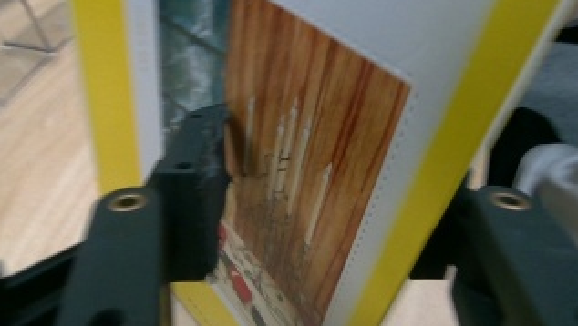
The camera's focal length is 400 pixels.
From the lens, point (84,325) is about 1.9 inches away.
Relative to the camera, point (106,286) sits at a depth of 2.2 inches.
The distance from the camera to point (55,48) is 12.3 inches.
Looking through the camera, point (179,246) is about 3.3 inches away.
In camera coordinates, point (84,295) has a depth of 2.1 inches.
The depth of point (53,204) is 8.8 inches.
